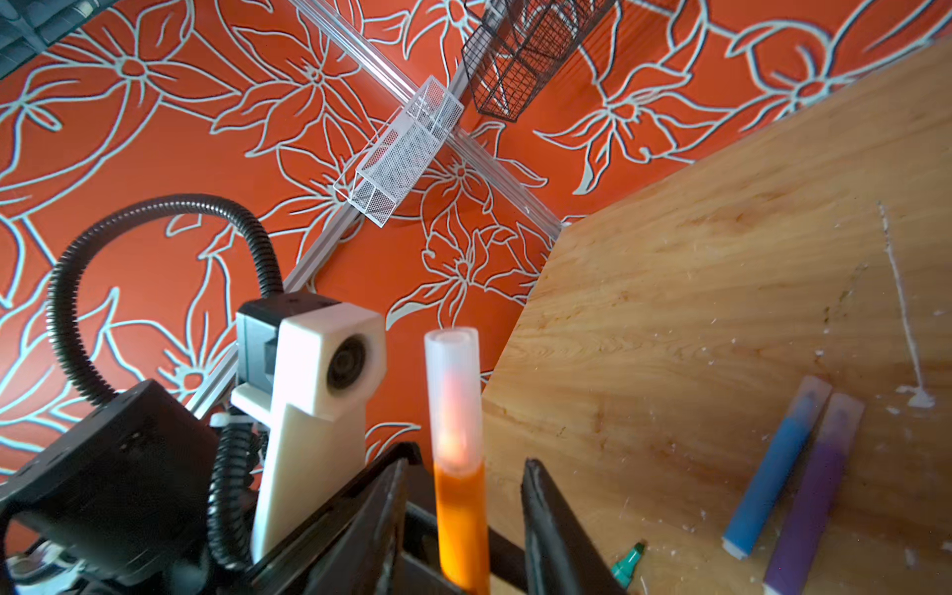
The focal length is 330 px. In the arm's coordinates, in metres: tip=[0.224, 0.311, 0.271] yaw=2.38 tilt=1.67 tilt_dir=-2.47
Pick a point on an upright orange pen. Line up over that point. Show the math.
Upright orange pen: at (461, 526)
Going straight down, the gripper lands at: (461, 478)
Error right in the image ≈ -0.013 m
Error up in the image ≈ -0.001 m
Image right, in the arm's axes = (cos(yaw), sin(yaw)) = (cos(2.38), sin(2.38)) = (-0.724, 0.690)
Image up, in the arm's axes = (-sin(yaw), cos(yaw)) = (-0.690, -0.724)
Move = error right × image right + error up × image up = -0.013 × (-0.724, 0.690) + (-0.001) × (-0.690, -0.724) = (0.010, -0.008) m
Target = tip + move = (0.224, 0.311) + (0.010, -0.008) = (0.234, 0.303) m
Length of the move = √(0.010² + (-0.008)²) = 0.013 m
Already lined up (within 0.02 m)? 0.013 < 0.02, so yes
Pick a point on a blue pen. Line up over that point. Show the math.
Blue pen: at (767, 484)
Going straight down, the gripper lands at: (461, 478)
Error right in the image ≈ 0.037 m
Error up in the image ≈ 0.106 m
Image right, in the arm's axes = (cos(yaw), sin(yaw)) = (cos(2.38), sin(2.38)) = (-0.724, 0.690)
Image up, in the arm's axes = (-sin(yaw), cos(yaw)) = (-0.690, -0.724)
Move = error right × image right + error up × image up = 0.037 × (-0.724, 0.690) + 0.106 × (-0.690, -0.724) = (-0.100, -0.051) m
Target = tip + move = (0.224, 0.311) + (-0.100, -0.051) = (0.124, 0.260) m
Length of the move = √((-0.100)² + (-0.051)²) = 0.112 m
Already lined up (within 0.02 m)? 0.112 ≥ 0.02, so no
